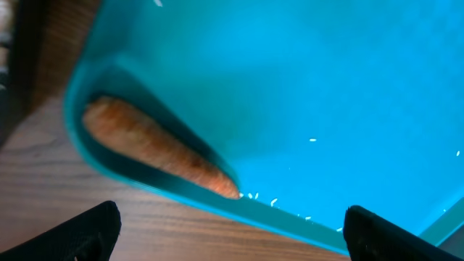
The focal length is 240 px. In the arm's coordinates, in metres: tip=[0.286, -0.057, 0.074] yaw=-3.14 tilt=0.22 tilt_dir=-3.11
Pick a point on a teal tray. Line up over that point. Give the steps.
Teal tray: at (307, 88)
Spot straight below the gripper: (205, 129)
Gap right in the image ≈ 0.074 m
Gap up in the image ≈ 0.027 m
Image right, in the arm's axes = (cos(yaw), sin(yaw)) = (cos(-3.14), sin(-3.14)) = (-1.000, -0.002)
Image up, in the arm's axes = (-sin(yaw), cos(yaw)) = (0.002, -1.000)
Move = gap right × image right + gap up × image up = 0.074 × (-1.000, -0.002) + 0.027 × (0.002, -1.000) = (-0.074, -0.027) m
New position = tip + move = (0.286, -0.057) + (-0.074, -0.027) = (0.212, -0.084) m
Length of the move = √((-0.074)² + (-0.027)²) = 0.079 m
Lined up before the move (within 0.02 m)? 0.079 ≥ 0.02, so no
